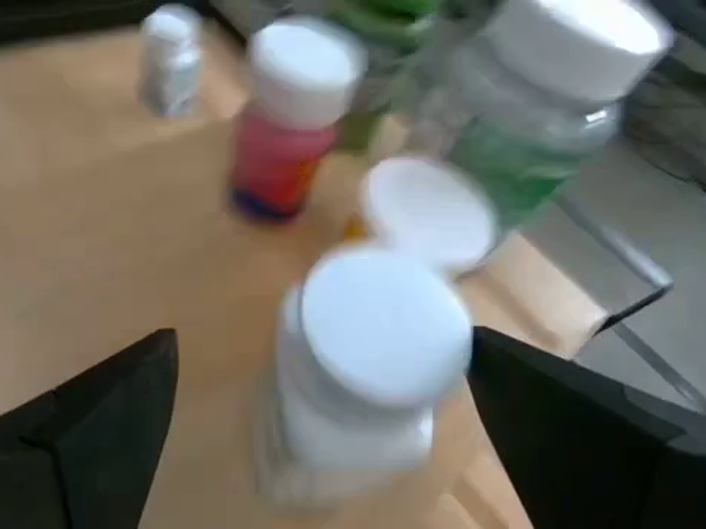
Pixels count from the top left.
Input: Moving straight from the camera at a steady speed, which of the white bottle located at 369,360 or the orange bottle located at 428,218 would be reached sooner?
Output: the white bottle
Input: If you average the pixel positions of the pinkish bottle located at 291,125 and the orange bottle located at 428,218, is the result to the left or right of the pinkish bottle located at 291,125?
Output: right
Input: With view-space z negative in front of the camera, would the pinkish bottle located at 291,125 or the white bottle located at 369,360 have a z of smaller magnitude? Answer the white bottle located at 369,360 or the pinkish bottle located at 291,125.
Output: the white bottle
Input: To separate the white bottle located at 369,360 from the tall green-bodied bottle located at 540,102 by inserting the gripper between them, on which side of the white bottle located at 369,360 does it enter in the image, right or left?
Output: right
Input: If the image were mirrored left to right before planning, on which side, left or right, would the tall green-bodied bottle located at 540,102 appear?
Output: left
